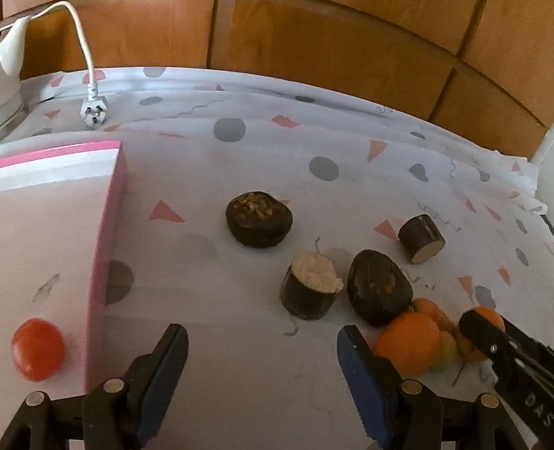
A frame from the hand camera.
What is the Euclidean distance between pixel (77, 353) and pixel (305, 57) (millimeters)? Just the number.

429

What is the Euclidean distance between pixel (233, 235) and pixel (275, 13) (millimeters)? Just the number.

328

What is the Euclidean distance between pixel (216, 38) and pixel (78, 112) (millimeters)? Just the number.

210

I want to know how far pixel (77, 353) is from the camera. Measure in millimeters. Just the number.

106

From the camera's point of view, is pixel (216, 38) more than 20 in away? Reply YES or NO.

NO

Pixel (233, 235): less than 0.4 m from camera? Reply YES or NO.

YES

